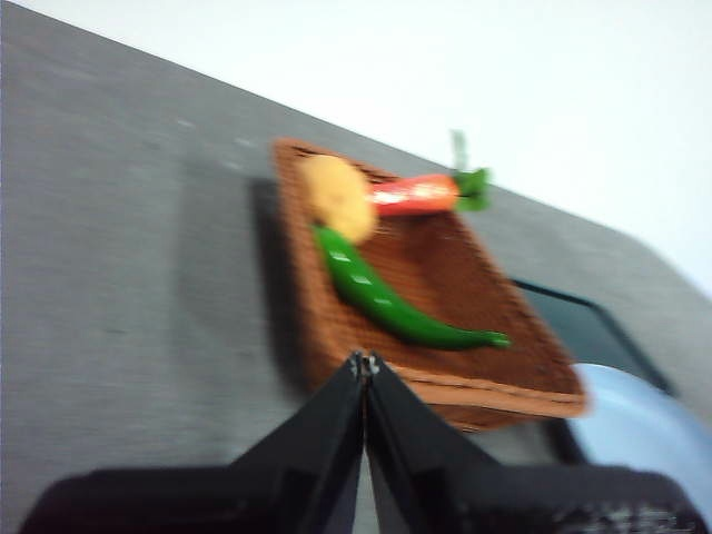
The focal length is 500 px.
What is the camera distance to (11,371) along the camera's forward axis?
0.221 m

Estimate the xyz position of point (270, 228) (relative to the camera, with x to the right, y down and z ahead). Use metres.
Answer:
(-0.078, -0.033, 0.422)

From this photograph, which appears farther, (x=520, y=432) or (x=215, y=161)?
(x=215, y=161)

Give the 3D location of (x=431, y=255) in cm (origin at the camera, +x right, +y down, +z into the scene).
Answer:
(6.3, -1.2, 47.8)

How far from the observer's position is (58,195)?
33.0 cm

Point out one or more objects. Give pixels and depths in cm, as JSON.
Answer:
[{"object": "pepper", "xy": [384, 297], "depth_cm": 35.2}, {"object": "orange carrot", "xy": [412, 194], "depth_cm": 46.2}, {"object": "yellow round fruit", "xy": [339, 194], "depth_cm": 38.4}, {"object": "brown wicker basket", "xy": [468, 384], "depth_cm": 25.5}]

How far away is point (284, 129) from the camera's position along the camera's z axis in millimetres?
646

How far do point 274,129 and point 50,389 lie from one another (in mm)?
465

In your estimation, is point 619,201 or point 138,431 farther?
point 619,201

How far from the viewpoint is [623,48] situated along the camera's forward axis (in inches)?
31.77

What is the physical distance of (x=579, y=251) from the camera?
2.694 ft

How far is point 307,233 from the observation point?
0.328m

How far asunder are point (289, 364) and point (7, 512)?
15.3 centimetres

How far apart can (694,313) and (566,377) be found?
663 millimetres

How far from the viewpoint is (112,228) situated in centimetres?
32.8

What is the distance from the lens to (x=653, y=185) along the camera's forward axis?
100.3cm

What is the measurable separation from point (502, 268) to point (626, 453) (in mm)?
252
